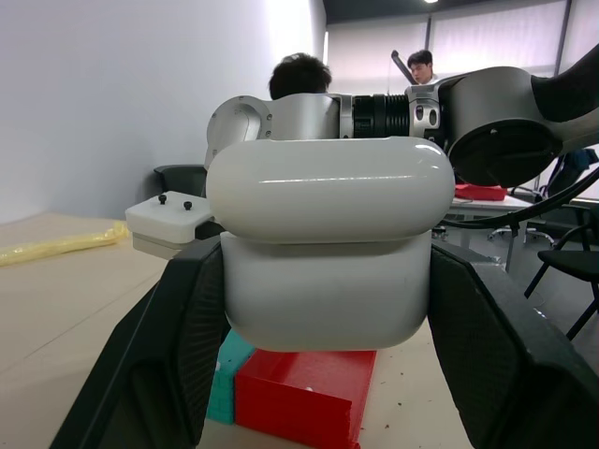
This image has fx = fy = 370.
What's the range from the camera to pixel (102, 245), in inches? Somewhere near 26.4 in.
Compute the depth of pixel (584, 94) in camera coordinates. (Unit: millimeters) I'd estimate 236 mm.
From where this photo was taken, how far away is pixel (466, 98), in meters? Approximately 0.254 m.
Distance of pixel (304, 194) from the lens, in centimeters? Close to 7.5 cm.
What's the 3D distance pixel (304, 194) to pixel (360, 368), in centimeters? Close to 28.7 cm.
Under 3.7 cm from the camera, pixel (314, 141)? no
